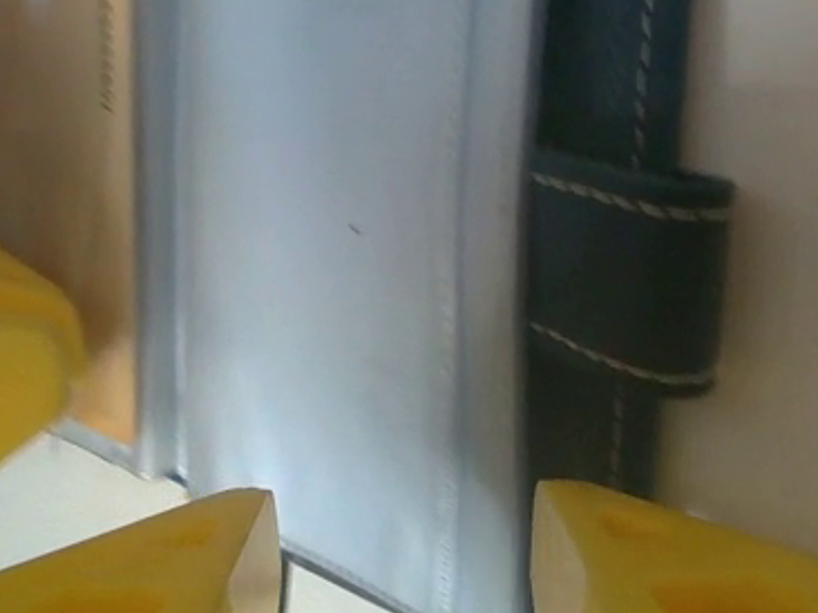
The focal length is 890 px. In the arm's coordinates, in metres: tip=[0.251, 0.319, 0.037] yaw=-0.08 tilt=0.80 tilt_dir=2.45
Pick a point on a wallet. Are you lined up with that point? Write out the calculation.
Wallet: pixel (314, 106)
Spot straight below the gripper: (512, 476)
Offset right in the image ≈ -0.031 m
Offset up in the image ≈ 0.047 m
Image right, in the arm's axes = (cos(yaw), sin(yaw)) = (cos(-0.08), sin(-0.08)) = (0.997, -0.080)
Image up, in the arm's axes = (-sin(yaw), cos(yaw)) = (0.080, 0.997)
Move = offset right × image right + offset up × image up = -0.031 × (0.997, -0.080) + 0.047 × (0.080, 0.997) = (-0.027, 0.049) m
Target = tip + move = (0.251, 0.319) + (-0.027, 0.049) = (0.224, 0.368) m
Distance to move = √((-0.027)² + 0.049²) = 0.056 m
Lined up (within 0.02 m)? 0.056 ≥ 0.02, so no
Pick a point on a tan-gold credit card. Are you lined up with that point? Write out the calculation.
Tan-gold credit card: pixel (45, 3)
Spot straight below the gripper: (512, 476)
Offset right in the image ≈ -0.091 m
Offset up in the image ≈ 0.069 m
Image right, in the arm's axes = (cos(yaw), sin(yaw)) = (cos(-0.08), sin(-0.08)) = (0.997, -0.080)
Image up, in the arm's axes = (-sin(yaw), cos(yaw)) = (0.080, 0.997)
Move = offset right × image right + offset up × image up = -0.091 × (0.997, -0.080) + 0.069 × (0.080, 0.997) = (-0.085, 0.076) m
Target = tip + move = (0.251, 0.319) + (-0.085, 0.076) = (0.166, 0.395) m
Distance to move = √((-0.085)² + 0.076²) = 0.114 m
Lined up (within 0.02 m)? 0.114 ≥ 0.02, so no
